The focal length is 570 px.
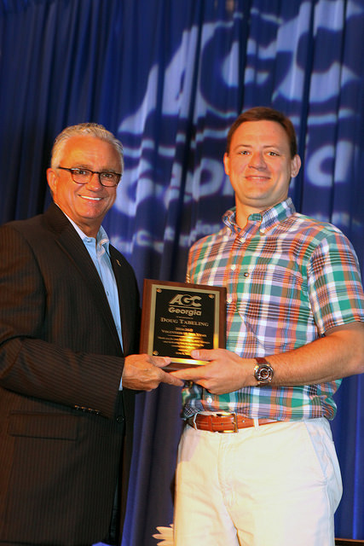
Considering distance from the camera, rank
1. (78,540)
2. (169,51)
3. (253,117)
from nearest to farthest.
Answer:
(78,540)
(253,117)
(169,51)

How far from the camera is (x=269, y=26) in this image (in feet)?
11.1

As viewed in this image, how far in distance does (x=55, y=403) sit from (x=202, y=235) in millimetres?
1688

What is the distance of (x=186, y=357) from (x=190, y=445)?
33 centimetres

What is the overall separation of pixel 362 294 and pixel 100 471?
1.06m

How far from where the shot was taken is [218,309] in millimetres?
2006

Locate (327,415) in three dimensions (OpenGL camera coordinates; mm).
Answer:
(503, -490, -1968)

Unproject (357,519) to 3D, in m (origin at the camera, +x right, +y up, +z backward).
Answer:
(0.85, -1.19, -2.76)

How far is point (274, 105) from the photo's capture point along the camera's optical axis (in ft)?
10.6

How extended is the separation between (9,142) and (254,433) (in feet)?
9.87

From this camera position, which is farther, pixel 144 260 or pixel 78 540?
pixel 144 260

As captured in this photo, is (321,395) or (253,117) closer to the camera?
(321,395)

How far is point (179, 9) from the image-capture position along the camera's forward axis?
12.0 feet

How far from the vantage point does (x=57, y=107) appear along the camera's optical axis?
395 cm

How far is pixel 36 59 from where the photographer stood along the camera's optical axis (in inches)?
161

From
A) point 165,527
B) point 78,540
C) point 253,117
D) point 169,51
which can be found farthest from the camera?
point 169,51

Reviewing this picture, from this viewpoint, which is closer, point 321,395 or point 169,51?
point 321,395

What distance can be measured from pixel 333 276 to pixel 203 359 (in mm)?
527

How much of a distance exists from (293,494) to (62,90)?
3103mm

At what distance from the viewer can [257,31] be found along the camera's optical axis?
133 inches

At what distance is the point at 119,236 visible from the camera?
3.63 m

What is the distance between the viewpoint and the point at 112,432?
1.94 meters

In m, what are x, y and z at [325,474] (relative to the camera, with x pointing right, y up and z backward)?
(0.46, -0.64, -1.82)
